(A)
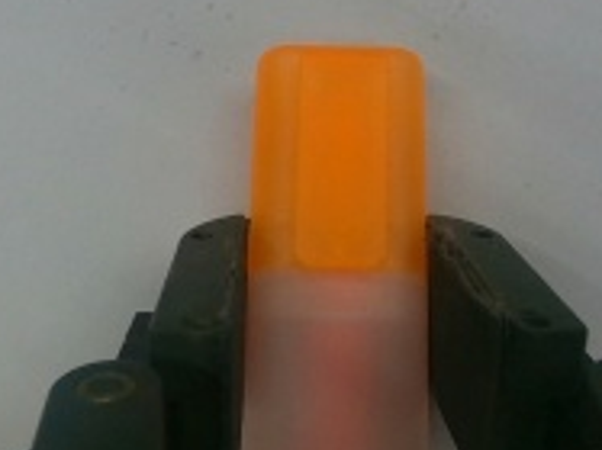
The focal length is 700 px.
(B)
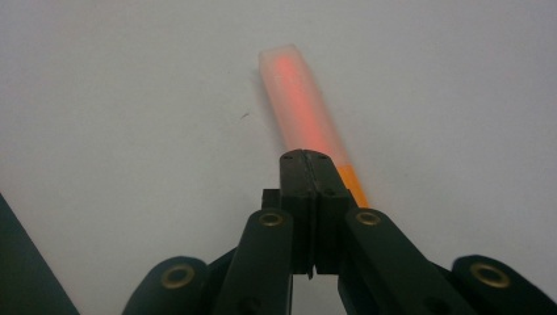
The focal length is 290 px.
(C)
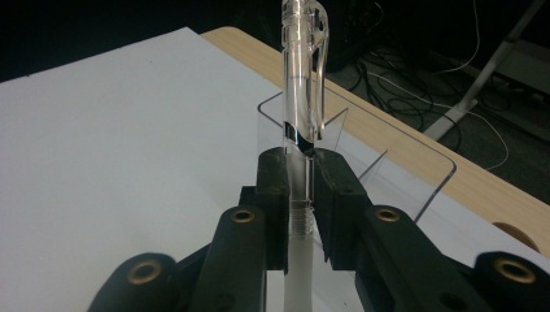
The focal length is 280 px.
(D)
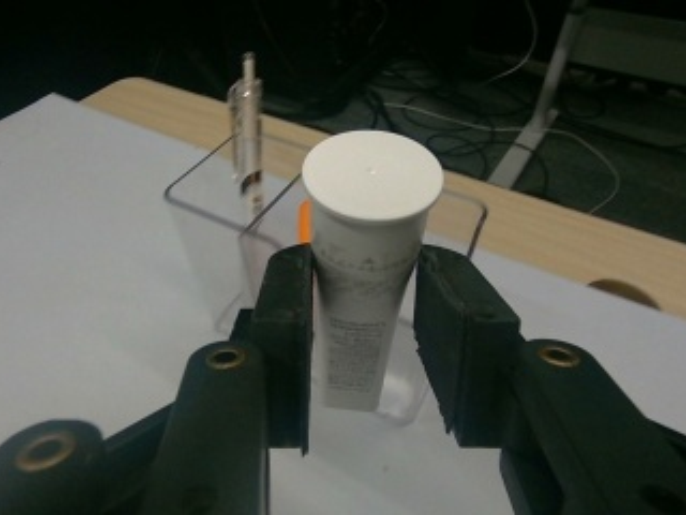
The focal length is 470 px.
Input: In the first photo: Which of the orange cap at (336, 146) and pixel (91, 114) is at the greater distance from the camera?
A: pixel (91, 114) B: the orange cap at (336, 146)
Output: A
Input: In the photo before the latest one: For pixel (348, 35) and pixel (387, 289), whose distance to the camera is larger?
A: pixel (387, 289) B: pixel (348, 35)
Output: B
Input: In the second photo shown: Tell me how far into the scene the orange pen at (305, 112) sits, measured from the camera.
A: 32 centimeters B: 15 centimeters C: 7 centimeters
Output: B
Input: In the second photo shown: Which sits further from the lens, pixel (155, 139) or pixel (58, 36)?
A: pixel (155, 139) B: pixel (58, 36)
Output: B
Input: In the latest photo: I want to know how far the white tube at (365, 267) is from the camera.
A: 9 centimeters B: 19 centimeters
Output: A
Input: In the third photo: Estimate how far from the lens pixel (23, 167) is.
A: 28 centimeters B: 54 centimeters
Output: A
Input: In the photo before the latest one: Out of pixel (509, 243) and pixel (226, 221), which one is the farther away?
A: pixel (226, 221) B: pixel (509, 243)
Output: B
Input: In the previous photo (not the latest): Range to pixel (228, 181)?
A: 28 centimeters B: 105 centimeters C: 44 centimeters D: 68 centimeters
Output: A
